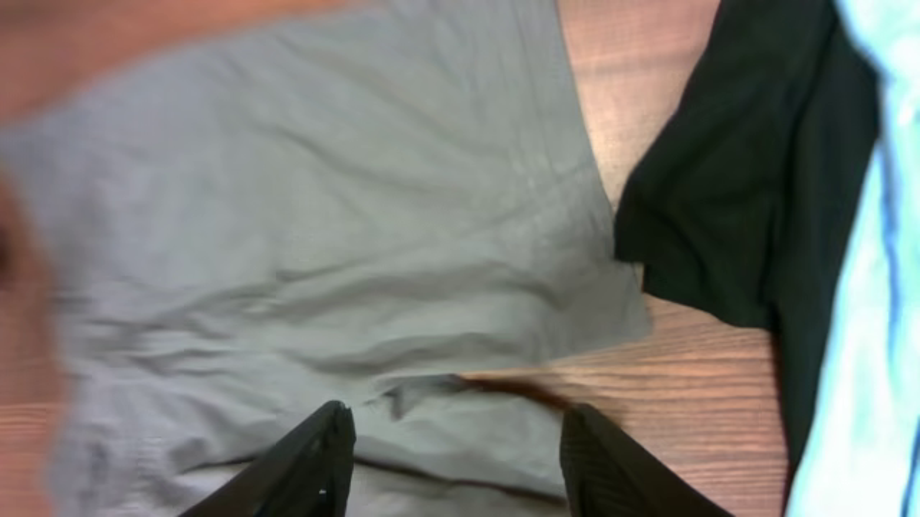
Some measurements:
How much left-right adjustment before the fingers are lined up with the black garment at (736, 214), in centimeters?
right by 17.6 centimeters
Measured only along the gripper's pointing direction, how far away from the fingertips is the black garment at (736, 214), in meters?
roughly 0.207 meters
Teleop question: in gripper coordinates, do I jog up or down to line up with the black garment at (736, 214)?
down
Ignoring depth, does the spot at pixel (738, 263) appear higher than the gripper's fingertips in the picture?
yes
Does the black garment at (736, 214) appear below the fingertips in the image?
no
